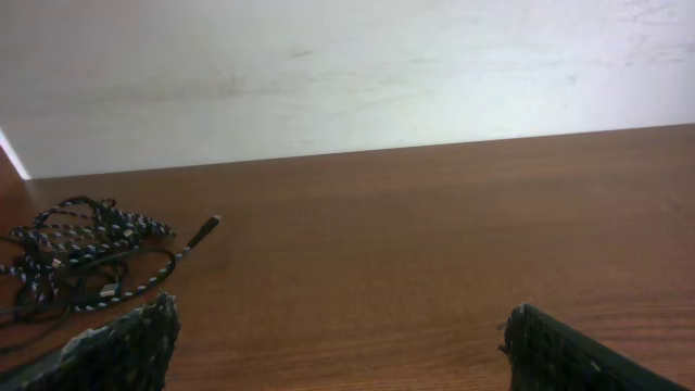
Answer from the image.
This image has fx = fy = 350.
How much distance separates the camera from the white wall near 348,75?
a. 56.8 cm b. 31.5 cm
a.
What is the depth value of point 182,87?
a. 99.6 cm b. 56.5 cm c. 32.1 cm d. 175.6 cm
b.
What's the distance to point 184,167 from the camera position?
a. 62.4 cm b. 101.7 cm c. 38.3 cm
a.
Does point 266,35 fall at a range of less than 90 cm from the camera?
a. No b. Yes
b.
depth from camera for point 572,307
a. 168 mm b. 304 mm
b.
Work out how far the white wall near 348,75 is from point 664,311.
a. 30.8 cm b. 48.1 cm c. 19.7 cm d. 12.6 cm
b.
